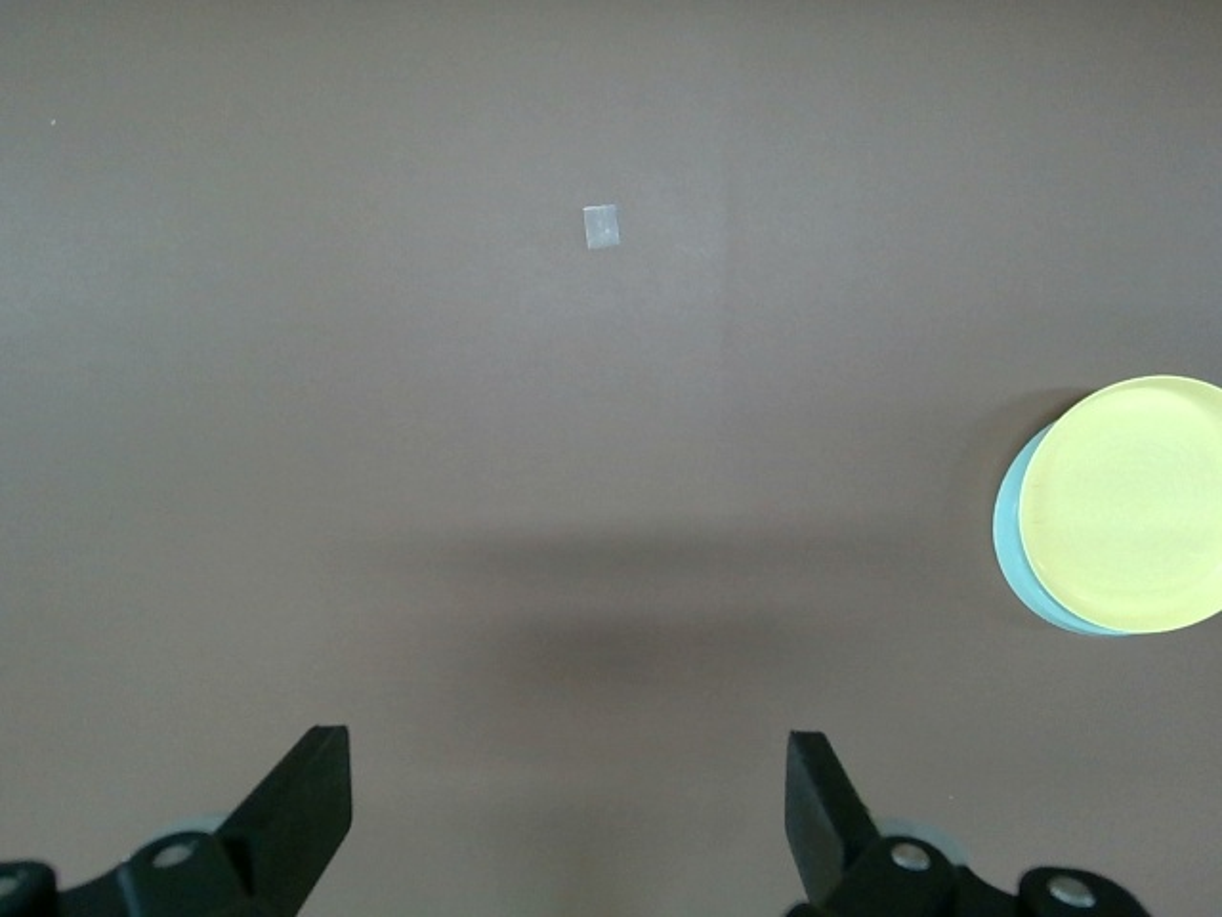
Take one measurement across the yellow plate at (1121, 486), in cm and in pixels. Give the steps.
Actual size ≈ 17.4 cm
Edges: (1120, 384), (1120, 629)
Size in the image = 629 − 384 = 245 px
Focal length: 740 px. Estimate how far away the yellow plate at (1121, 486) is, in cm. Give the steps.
Depth = focal length × actual size ÷ size in the image = 740 × 17.4 ÷ 245 = 52.6 cm
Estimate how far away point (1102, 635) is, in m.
0.559
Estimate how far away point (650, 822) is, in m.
0.595
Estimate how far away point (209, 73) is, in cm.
53.5
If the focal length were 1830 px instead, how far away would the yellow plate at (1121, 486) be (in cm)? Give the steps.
Depth = focal length × actual size ÷ size in the image = 1830 × 17.4 ÷ 245 = 130.0 cm
